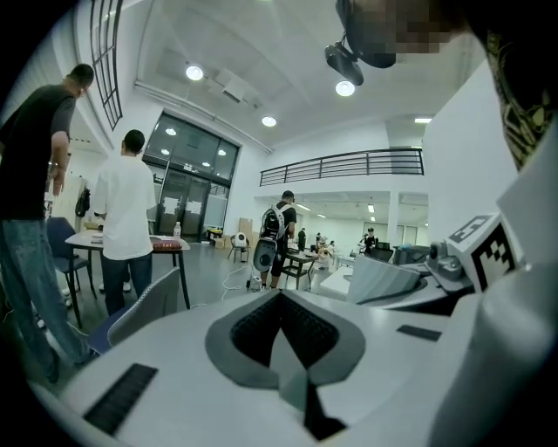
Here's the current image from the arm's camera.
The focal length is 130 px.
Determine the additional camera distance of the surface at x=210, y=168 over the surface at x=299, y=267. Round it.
2.8 m
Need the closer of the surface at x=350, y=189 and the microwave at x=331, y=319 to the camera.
not in view
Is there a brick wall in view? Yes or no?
no
